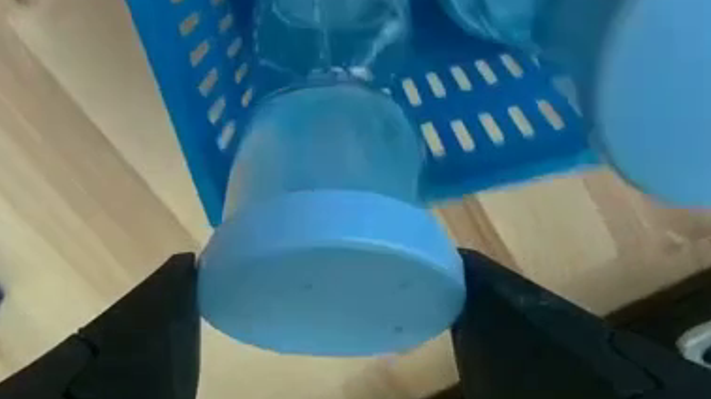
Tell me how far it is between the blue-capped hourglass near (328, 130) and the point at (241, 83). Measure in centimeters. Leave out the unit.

5.0

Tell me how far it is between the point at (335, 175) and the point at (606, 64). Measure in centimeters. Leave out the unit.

4.0

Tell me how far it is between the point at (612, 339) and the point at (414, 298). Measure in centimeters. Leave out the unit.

2.8

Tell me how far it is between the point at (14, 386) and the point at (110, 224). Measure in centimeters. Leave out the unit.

15.1

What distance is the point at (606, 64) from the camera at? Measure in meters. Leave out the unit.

0.082

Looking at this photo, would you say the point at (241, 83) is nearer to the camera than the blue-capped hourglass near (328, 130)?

No.

